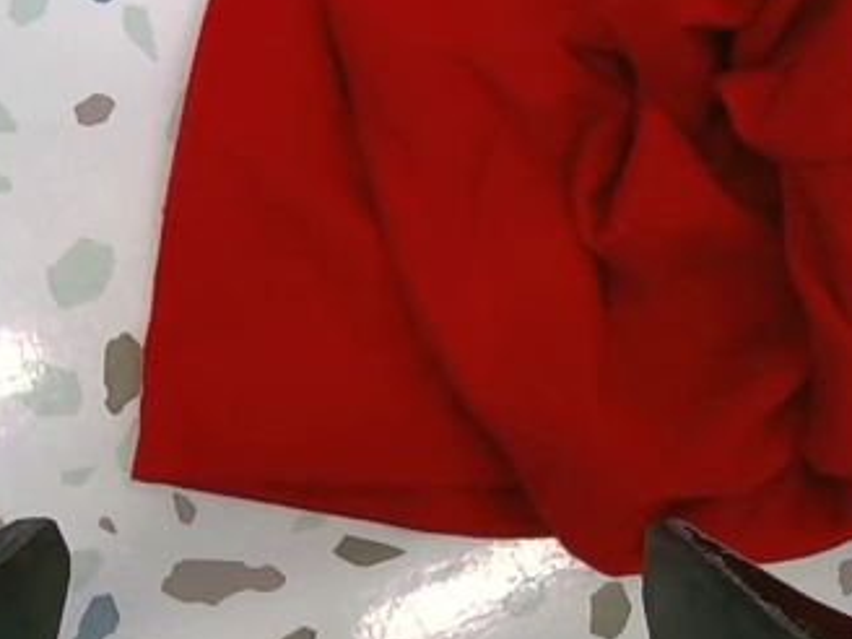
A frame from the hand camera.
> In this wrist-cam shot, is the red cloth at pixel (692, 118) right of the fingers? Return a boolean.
true
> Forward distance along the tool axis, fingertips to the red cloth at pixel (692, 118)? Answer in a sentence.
The remaining forward travel before the fingers are even with the red cloth at pixel (692, 118) is 12.8 cm.
